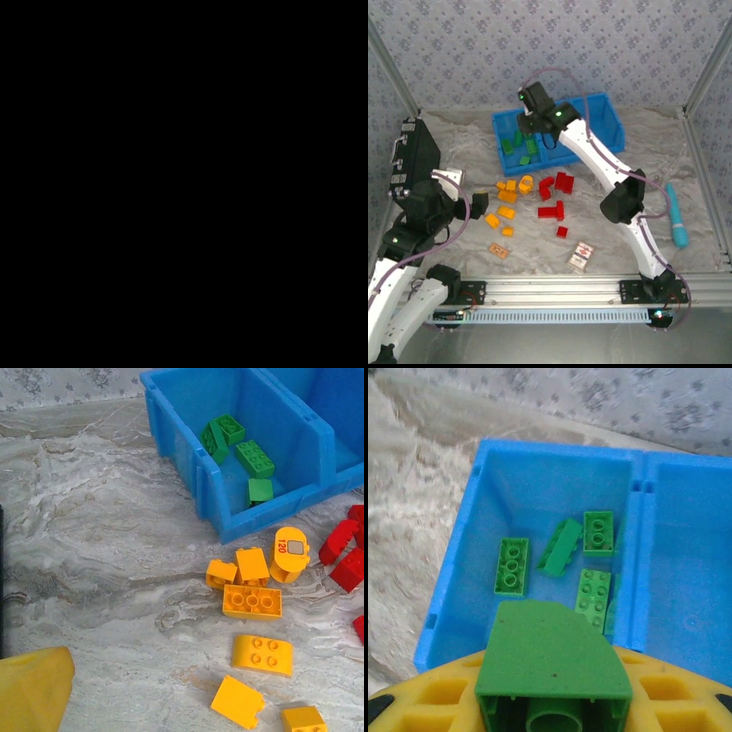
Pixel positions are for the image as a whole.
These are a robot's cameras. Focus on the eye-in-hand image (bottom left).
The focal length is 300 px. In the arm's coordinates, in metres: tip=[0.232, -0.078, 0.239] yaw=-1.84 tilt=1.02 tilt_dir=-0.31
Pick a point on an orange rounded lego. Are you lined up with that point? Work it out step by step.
Orange rounded lego: at (290, 552)
Where the gripper would land, going straight down: (207, 714)
Offset right in the image ≈ 0.093 m
Offset up in the image ≈ 0.166 m
Image right, in the arm's axes = (cos(yaw), sin(yaw)) = (cos(-1.84), sin(-1.84)) = (-0.266, -0.964)
Image up, in the arm's axes = (-sin(yaw), cos(yaw)) = (0.964, -0.266)
Move = offset right * image right + offset up * image up = 0.093 * (-0.266, -0.964) + 0.166 * (0.964, -0.266) = (0.135, -0.134) m
Target = tip + move = (0.232, -0.078) + (0.135, -0.134) = (0.367, -0.212) m
Length of the move = sqrt(0.135^2 + (-0.134)^2) = 0.190 m
Lined up (within 0.02 m)? 0.190 >= 0.02, so no
